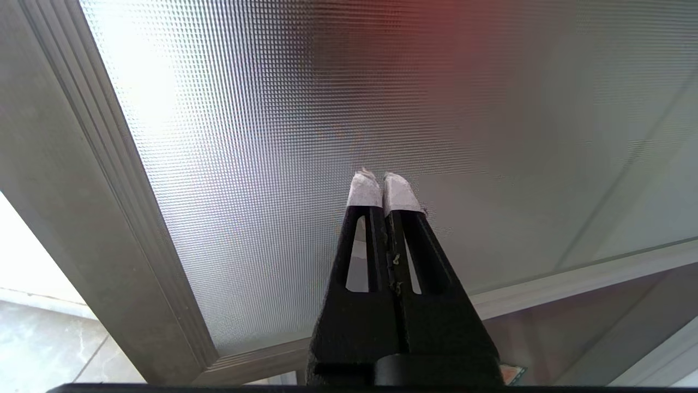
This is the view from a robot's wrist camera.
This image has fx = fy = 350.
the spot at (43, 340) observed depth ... 113.1 centimetres.
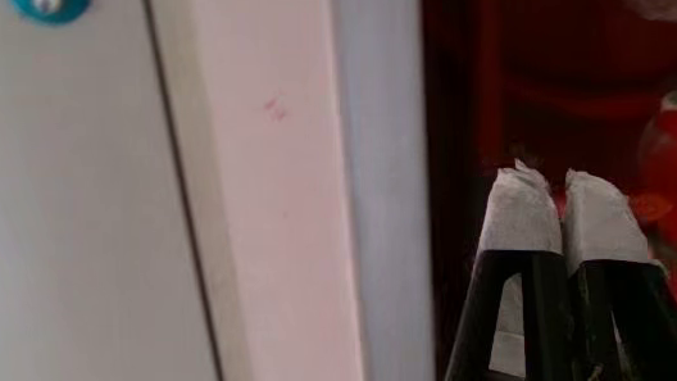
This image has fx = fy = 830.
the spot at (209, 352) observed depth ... 69.6 centimetres.
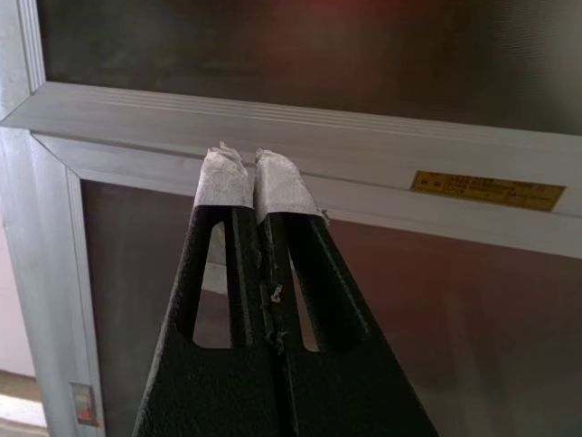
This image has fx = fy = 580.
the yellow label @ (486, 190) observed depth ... 38.8 centimetres.
